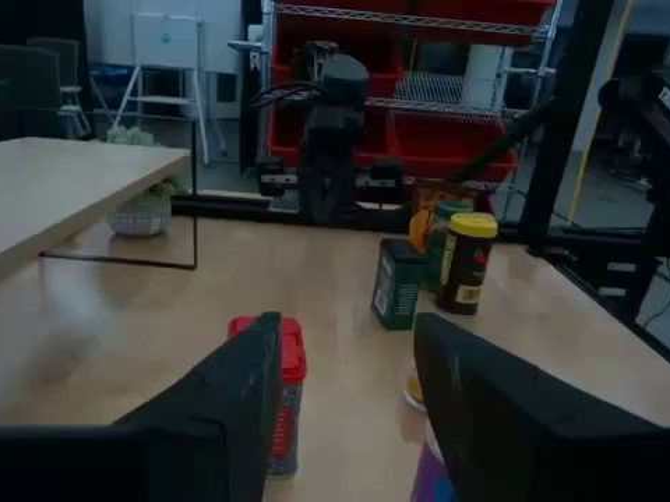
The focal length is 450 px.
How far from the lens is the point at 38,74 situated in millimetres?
2925

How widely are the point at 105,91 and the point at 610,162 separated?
5183 millimetres

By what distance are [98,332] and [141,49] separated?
4.539 meters

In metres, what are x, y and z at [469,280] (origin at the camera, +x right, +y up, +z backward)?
(0.148, -0.033, -0.508)

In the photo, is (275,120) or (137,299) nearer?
(137,299)

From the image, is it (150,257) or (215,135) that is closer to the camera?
(150,257)

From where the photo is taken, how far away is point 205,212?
772mm

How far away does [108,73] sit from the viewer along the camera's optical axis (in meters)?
4.246

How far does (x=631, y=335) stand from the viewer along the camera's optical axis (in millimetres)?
523

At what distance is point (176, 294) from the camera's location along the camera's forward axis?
50.5 centimetres

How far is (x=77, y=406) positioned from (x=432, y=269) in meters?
0.407

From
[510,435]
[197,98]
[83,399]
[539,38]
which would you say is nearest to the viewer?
[510,435]

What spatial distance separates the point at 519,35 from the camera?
194.0 centimetres

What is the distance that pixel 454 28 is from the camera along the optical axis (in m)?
1.915

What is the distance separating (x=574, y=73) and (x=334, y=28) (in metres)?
1.429

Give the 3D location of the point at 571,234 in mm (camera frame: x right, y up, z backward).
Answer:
(408, 28, -803)

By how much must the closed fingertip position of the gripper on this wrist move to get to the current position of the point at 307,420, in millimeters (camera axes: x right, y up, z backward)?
(-25, -109, -231)

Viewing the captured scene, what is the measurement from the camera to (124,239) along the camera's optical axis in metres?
0.647

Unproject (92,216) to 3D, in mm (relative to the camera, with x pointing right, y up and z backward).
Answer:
(-169, 24, -306)

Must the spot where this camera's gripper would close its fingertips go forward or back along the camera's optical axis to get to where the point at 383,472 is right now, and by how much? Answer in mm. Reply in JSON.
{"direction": "forward", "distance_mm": 193}

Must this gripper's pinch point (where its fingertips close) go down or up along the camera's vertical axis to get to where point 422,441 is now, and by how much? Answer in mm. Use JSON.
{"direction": "down", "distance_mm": 120}

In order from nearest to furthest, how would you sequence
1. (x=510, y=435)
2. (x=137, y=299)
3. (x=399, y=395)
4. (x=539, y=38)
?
(x=510, y=435) < (x=399, y=395) < (x=137, y=299) < (x=539, y=38)

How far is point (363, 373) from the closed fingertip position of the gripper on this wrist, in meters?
0.309

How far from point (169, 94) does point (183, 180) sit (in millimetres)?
4264

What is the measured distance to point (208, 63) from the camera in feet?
14.154

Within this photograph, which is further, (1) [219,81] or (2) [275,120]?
(1) [219,81]

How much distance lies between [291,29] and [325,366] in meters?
1.829
